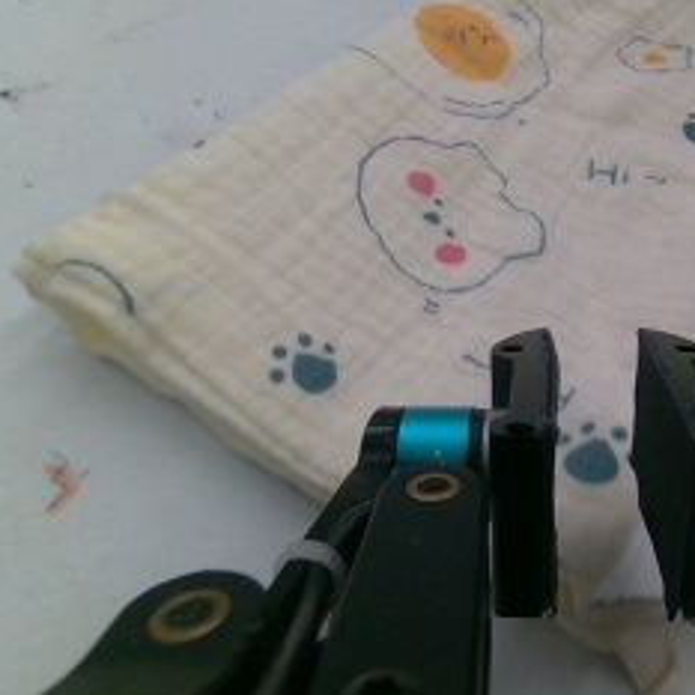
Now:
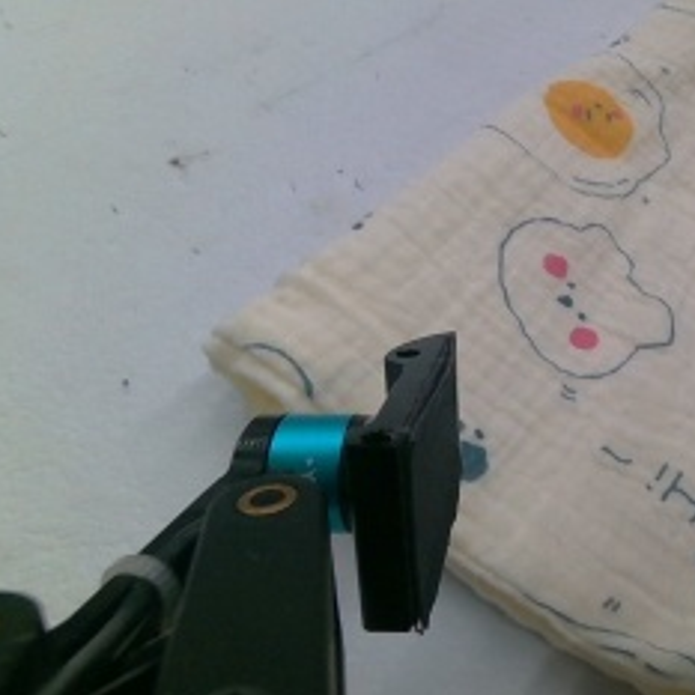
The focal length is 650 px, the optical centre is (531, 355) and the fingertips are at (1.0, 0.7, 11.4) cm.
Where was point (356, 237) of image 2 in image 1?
[194, 154]
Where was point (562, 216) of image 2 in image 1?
[429, 135]
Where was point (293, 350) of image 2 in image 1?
[111, 264]
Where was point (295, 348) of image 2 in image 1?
[113, 262]
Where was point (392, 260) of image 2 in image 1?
[234, 177]
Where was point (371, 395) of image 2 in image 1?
[204, 310]
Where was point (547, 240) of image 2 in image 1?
[412, 158]
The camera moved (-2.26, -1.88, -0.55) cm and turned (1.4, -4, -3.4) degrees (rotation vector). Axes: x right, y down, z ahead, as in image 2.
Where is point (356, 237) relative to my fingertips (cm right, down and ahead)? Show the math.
Same point in image 1: (194, 154)
Lens distortion: small
Corrected for the turn = (194, 154) rotated by (-1.4, 4, 3.4) degrees = (263, 160)
Disparity in x = 263 - 356 = -93 px
Pixels from centre = 263 - 531 = -268 px
Depth = (focal length * move right - pixels from centre * move ahead) / disparity = (650 * (-2.26) - (-268) * (-0.55)) / (-93) = (-1469 - 147.4) / (-93) = -1616.4 / (-93) = 17.4 cm
Right of the camera = (x - centre x) * depth / focal length = (356 - 531) * 17.4 / 650 = -4.7 cm
Down from the camera = (y - centre y) * depth / focal length = (237 - 355) * 17.4 / 650 = -3.2 cm
Offset = (right, down, depth) - fingertips = (-4.7, -3.2, 17.4) - (1.0, 0.7, 11.4) = (-5.7, -3.9, 6.0) cm
If I closed now, would that point be between the fingertips? no
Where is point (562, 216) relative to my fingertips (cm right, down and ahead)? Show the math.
Same point in image 1: (429, 135)
Lens distortion: small
Corrected for the turn = (429, 135) rotated by (-1.4, 4, 3.4) degrees = (488, 150)
Disparity in x = 488 - 562 = -74 px
Pixels from centre = 488 - 531 = -43 px
Depth = (focal length * move right - pixels from centre * move ahead) / disparity = (650 * (-2.26) - (-43) * (-0.55)) / (-74) = (-1469 - 23.65) / (-74) = -1492.65 / (-74) = 20.2 cm
Right of the camera = (x - centre x) * depth / focal length = (562 - 531) * 20.2 / 650 = 1.0 cm
Down from the camera = (y - centre y) * depth / focal length = (216 - 355) * 20.2 / 650 = -4.3 cm
Offset = (right, down, depth) - fingertips = (1.0, -4.3, 20.2) - (1.0, 0.7, 11.4) = (0.0, -5.0, 8.8) cm
If I closed now, would that point be between the fingertips? no
